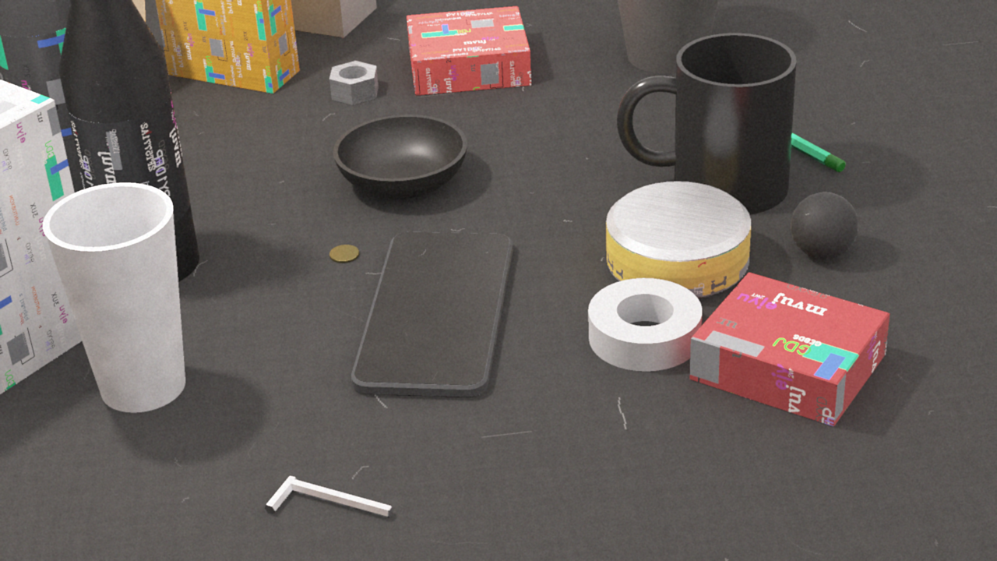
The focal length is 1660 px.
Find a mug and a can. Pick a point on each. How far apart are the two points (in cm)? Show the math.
Mug: pixel (725, 118), depth ≈ 100.5 cm
Can: pixel (679, 237), depth ≈ 96.1 cm
Offset across the image ≈ 8.0 cm
Depth offset = 100.5 - 96.1 = 4.4 cm
Total distance = √(offset across the image² + depth offset²) = √(8.0² + 4.4²) = 9.1 cm
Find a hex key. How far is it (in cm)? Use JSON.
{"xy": [325, 496], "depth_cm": 83.4}
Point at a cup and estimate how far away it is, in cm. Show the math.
Location: (122, 290)
Edge pixels: (97, 186), (171, 401)
Apparent span = √((171 - 97)² + (401 - 186)²) = 227 px
Physical span ≈ 12.3 cm
Distance from the camera = focal length × physical span / apparent span = 1660 × 12.3 / 227 = 89.9 cm
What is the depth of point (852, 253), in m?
1.002
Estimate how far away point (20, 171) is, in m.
0.885
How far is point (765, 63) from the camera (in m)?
1.052
